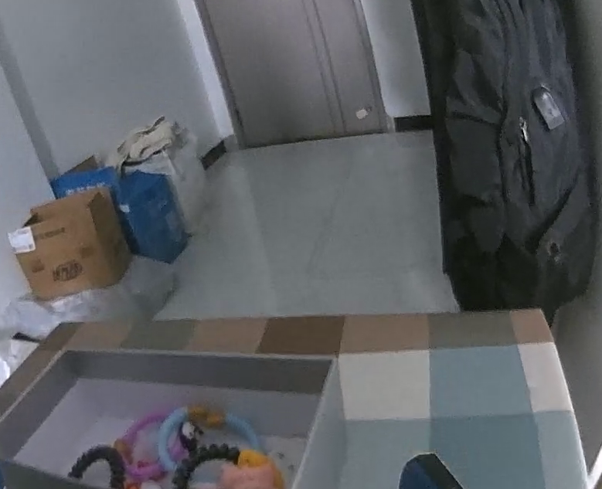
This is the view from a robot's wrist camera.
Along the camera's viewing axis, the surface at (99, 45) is 164 cm out.
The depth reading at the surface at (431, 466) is 9 cm.
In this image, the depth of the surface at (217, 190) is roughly 212 cm.
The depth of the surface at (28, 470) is 18 cm.
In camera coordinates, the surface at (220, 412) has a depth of 26 cm.
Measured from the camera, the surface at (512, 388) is 26 cm away.
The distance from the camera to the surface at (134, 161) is 147 cm.
